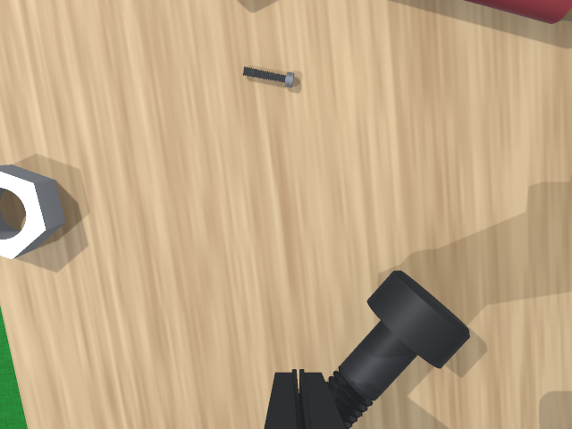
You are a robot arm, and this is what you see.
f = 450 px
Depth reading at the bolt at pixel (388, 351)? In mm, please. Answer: 140 mm
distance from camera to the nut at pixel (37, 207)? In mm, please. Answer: 140 mm
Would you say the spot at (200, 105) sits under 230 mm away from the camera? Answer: yes
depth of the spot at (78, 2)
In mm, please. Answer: 144 mm
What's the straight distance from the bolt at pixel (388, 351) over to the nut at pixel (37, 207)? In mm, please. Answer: 118 mm
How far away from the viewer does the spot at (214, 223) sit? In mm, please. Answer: 156 mm
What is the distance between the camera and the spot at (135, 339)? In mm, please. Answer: 162 mm
